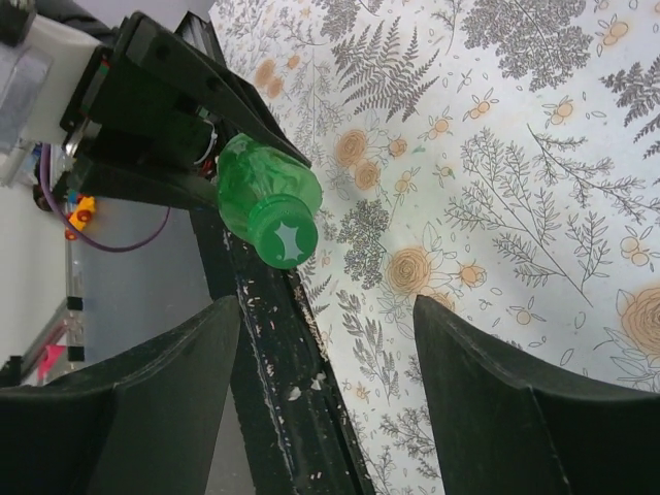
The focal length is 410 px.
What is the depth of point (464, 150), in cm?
32.9
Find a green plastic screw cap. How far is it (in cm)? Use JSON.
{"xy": [283, 231], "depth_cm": 18.1}
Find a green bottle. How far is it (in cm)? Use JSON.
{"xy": [269, 195], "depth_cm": 20.6}
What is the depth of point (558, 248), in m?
0.270
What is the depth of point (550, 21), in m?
0.304
